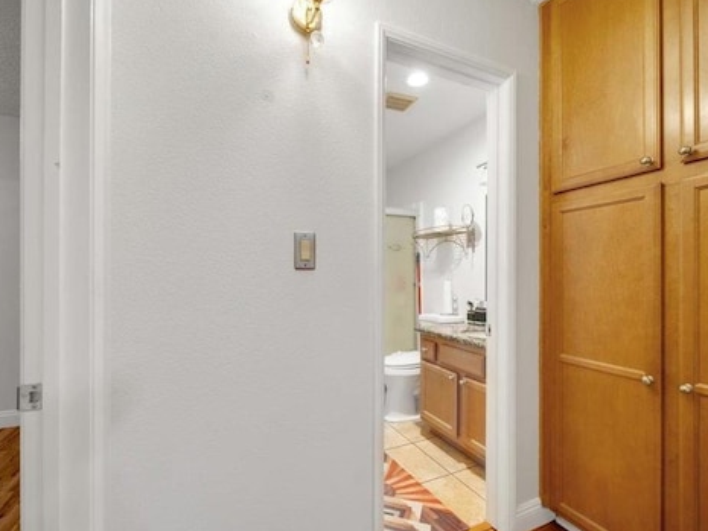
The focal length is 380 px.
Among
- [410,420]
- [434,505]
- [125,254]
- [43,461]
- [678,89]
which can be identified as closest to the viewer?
[43,461]

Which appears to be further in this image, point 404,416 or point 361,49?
point 404,416

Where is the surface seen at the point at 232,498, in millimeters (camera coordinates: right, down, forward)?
(-371, 716, 1168)

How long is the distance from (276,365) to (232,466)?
1.06 feet

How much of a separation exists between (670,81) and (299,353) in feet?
5.19

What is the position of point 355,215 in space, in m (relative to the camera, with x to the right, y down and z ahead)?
(0.01, -0.18, 1.36)

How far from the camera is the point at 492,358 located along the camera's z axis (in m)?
1.75

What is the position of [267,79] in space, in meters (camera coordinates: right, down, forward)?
(-0.27, -0.59, 1.24)

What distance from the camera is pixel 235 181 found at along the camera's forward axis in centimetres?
119

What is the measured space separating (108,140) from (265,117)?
44 centimetres

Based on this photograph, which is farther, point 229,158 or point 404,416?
point 404,416

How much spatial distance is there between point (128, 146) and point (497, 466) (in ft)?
6.23

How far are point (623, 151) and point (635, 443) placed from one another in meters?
1.10

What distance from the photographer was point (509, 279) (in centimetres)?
167

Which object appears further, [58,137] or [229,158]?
[229,158]

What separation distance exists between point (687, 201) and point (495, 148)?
751 mm

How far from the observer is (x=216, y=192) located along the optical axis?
46.1 inches

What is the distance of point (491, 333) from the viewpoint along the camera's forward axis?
1765 millimetres

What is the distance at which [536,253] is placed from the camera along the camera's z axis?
1.76 meters

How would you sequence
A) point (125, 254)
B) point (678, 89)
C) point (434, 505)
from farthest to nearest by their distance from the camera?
point (434, 505)
point (678, 89)
point (125, 254)

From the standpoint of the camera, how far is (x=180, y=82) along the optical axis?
1138mm

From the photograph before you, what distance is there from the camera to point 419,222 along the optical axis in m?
3.90

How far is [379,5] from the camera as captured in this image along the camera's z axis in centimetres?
142
